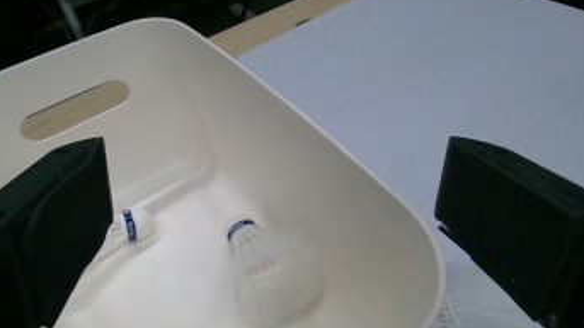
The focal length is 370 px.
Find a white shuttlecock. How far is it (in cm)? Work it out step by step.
Position in the image: (280, 291)
Edge pixels: (271, 232), (285, 321)
Size in the image = sqrt((285 - 271)**2 + (321 - 232)**2) = 90 px
True size ~ 6.1 cm
Depth = focal length * true size / size in the image = 370 * 6.1 / 90 = 25.1 cm
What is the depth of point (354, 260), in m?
0.198
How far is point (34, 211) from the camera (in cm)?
6.5
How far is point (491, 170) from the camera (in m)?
0.078
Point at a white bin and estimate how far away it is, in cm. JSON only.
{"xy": [220, 155], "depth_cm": 32.8}
